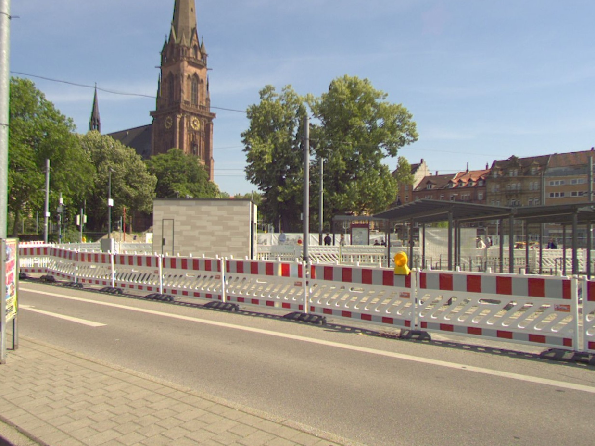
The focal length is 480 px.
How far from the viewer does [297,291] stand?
1547cm

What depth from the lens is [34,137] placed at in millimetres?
54541

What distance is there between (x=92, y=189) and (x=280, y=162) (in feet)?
81.3

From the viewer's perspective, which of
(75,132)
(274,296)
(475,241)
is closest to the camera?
(274,296)

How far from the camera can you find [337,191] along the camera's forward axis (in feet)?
198

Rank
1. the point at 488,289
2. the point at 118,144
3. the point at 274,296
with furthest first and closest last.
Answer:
the point at 118,144
the point at 274,296
the point at 488,289

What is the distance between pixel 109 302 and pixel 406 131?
167ft

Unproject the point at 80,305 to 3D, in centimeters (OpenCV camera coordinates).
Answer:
(-478, 178, 1018)

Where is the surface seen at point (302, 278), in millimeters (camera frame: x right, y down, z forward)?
(94, 1016, 9162)

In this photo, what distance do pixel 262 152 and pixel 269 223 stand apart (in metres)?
8.79

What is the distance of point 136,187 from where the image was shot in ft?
221

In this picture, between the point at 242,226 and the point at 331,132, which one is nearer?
the point at 242,226

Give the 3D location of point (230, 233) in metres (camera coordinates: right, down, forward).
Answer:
(-2.48, 0.39, 17.49)

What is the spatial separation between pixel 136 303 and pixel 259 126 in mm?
50195

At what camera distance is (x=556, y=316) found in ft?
37.9

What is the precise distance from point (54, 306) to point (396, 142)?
4831 centimetres

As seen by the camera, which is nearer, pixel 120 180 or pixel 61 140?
pixel 61 140

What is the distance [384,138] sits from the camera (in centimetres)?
5475

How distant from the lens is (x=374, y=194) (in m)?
54.7

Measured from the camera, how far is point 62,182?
2271 inches

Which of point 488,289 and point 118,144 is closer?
point 488,289

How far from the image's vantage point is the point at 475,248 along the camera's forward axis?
22501 millimetres

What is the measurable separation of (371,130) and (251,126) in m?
15.9
